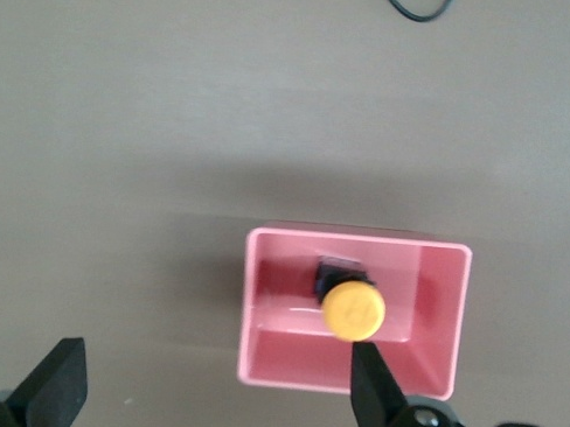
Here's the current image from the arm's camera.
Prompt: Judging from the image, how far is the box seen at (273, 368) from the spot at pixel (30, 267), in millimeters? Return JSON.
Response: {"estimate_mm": 216}

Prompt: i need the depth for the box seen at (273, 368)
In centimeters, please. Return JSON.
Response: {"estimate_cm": 33.3}

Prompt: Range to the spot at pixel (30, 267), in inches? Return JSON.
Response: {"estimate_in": 14.4}

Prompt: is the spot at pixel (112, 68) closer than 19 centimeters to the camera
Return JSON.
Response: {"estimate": false}

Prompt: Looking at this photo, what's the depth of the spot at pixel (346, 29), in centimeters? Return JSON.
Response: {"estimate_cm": 34.3}

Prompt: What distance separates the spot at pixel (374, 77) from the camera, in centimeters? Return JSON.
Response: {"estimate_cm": 34.9}

